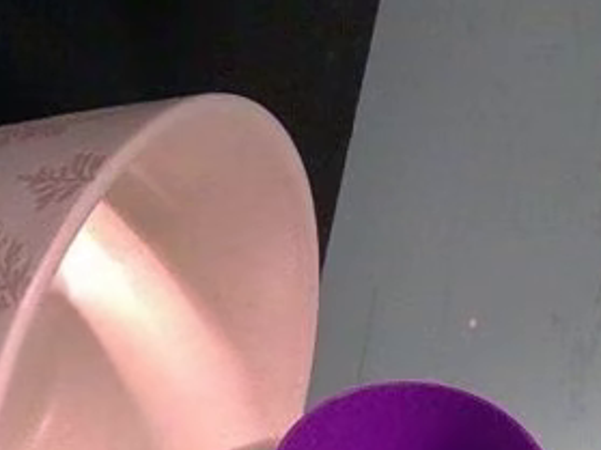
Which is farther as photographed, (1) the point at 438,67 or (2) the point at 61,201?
(1) the point at 438,67

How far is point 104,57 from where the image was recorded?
25.5cm

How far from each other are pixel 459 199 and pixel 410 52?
146 millimetres

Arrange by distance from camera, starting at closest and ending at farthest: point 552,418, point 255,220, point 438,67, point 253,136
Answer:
1. point 253,136
2. point 255,220
3. point 552,418
4. point 438,67

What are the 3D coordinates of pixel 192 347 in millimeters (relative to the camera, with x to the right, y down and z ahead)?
(-30, 34, 237)

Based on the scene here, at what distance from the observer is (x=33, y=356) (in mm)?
226

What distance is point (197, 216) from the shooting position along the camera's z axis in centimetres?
21.5

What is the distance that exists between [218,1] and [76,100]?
0.087 meters

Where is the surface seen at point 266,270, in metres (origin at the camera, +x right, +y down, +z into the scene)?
(-0.009, 0.012, 0.223)

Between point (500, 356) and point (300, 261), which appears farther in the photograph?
point (500, 356)

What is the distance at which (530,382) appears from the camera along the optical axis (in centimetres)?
70.0

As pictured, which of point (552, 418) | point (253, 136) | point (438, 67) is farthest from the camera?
point (438, 67)

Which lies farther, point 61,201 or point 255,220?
point 255,220

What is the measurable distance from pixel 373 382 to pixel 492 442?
23.58 inches

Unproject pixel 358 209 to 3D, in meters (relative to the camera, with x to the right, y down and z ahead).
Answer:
(0.054, -0.013, 0.774)

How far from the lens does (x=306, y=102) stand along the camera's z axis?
40.4 cm

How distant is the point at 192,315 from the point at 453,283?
1.729 feet

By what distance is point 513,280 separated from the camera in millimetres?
717

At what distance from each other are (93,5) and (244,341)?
0.105 metres

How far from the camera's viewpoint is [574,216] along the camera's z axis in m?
0.708

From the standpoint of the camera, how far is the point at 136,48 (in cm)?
26.9

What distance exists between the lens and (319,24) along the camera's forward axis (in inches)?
15.83

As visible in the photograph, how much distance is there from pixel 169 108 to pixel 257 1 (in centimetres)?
20.5
